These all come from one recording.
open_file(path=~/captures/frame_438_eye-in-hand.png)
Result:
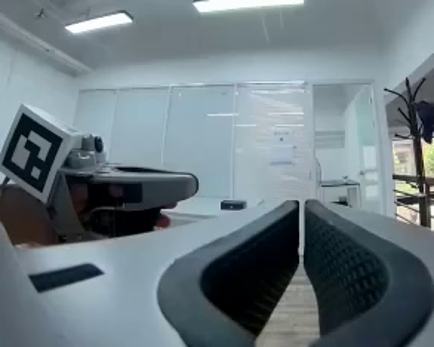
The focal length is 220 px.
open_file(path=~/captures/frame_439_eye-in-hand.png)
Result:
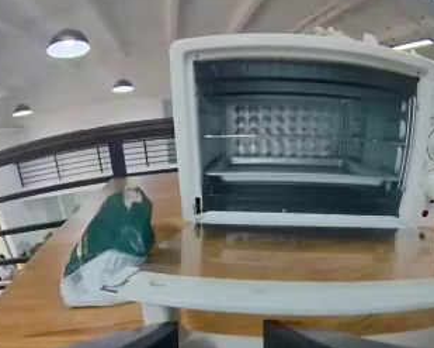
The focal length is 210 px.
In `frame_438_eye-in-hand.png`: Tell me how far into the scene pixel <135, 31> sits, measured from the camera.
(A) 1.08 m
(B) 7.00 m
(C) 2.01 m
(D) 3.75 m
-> D
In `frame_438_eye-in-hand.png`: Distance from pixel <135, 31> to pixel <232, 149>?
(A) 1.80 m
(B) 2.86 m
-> B
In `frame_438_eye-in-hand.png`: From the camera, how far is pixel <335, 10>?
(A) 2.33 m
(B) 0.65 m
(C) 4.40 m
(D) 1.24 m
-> A
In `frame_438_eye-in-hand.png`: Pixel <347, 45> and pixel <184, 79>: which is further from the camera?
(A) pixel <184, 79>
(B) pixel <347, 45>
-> A
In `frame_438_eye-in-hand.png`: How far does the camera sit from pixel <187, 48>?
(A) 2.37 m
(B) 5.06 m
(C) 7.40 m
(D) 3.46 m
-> D
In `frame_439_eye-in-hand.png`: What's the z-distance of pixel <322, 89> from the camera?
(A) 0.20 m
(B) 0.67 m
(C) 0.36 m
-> C
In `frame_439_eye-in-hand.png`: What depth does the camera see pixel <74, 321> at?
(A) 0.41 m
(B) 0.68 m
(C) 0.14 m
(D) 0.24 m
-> C
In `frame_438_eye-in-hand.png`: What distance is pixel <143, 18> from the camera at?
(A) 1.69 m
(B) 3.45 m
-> B
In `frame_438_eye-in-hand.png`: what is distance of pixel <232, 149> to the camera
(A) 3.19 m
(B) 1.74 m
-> A
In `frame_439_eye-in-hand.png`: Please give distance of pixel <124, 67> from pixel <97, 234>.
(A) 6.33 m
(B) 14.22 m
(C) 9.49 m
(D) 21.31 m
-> A
